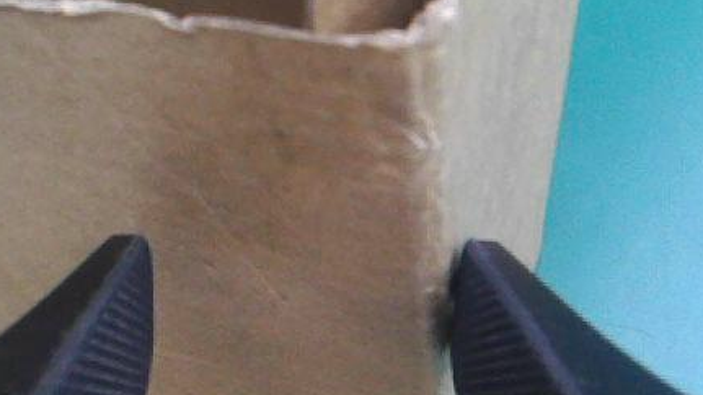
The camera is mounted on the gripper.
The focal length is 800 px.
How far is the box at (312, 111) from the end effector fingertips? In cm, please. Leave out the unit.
4.0
